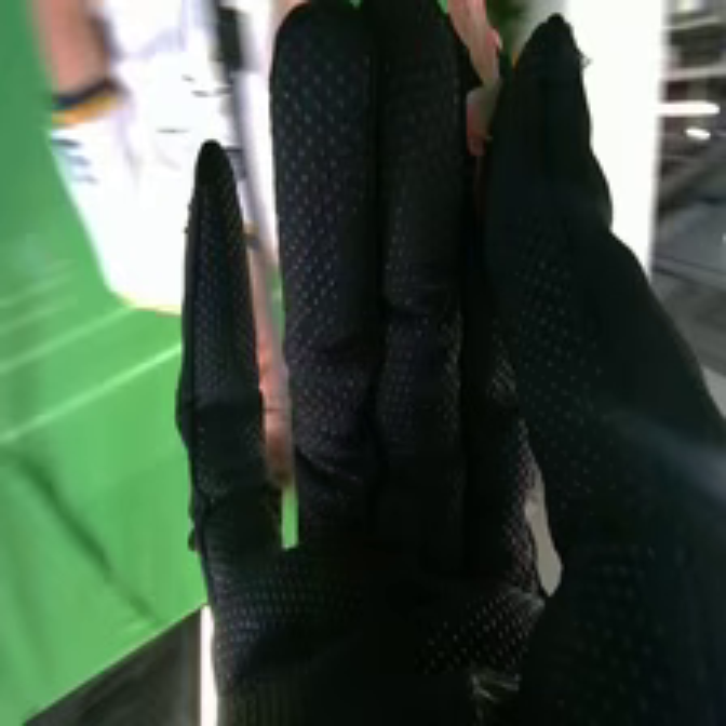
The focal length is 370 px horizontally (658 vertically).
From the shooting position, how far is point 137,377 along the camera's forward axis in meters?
1.175

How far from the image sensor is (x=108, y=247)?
675mm

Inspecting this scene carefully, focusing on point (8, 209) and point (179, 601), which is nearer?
point (8, 209)

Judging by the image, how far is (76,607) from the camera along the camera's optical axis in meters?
1.223

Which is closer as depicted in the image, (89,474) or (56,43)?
(56,43)

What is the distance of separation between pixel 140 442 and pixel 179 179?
75.8 cm

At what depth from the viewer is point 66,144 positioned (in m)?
0.620

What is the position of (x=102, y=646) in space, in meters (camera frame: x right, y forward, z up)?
(-0.923, 1.265, -0.562)

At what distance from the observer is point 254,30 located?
35.7cm

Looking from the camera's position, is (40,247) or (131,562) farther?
(131,562)

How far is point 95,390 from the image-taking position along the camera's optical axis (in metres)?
1.094

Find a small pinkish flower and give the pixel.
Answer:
[478, 50]

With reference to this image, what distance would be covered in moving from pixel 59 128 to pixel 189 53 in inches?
8.83

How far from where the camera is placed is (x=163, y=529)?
4.261ft

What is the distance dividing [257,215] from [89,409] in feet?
3.444

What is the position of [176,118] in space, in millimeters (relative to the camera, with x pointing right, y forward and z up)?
(-342, 655, 245)

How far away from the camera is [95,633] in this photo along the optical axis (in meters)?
1.256

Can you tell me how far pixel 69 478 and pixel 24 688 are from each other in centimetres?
44.7
